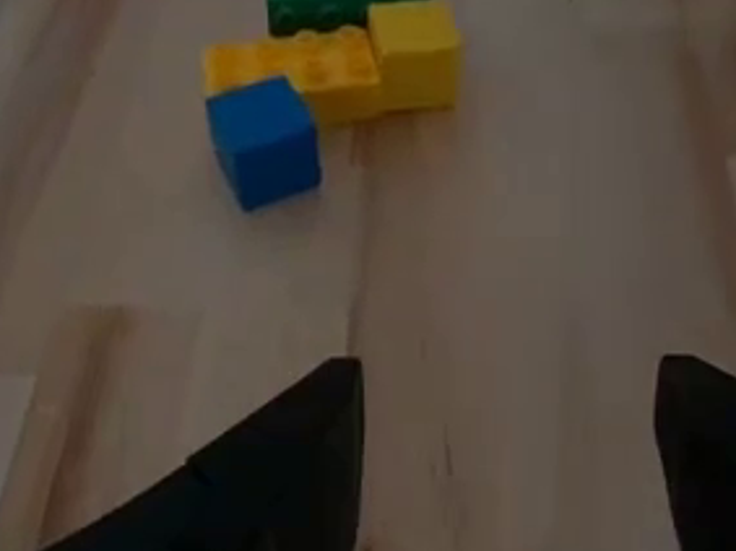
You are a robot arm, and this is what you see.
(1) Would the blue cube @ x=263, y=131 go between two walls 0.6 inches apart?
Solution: No
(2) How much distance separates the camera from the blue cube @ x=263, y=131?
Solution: Approximately 11.0 inches
